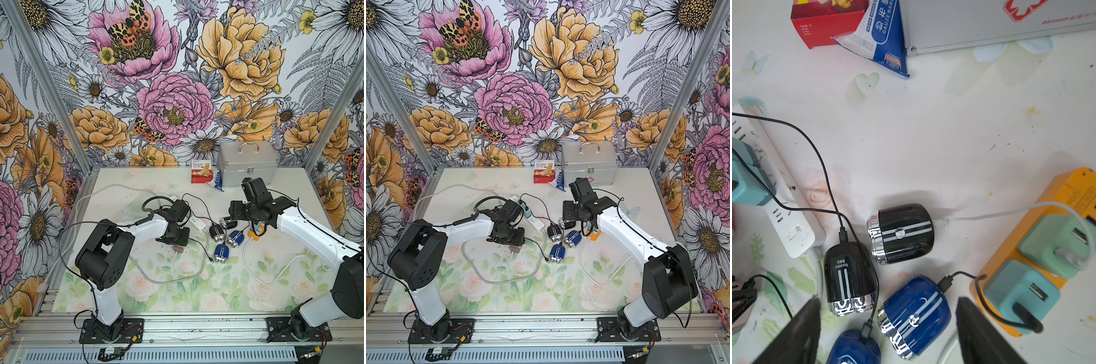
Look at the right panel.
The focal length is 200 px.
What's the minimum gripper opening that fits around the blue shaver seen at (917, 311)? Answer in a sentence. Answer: Edge to edge, the blue shaver seen at (917, 311) spans 68 mm.
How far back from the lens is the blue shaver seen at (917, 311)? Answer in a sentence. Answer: The blue shaver seen at (917, 311) has a depth from the camera of 201 mm.
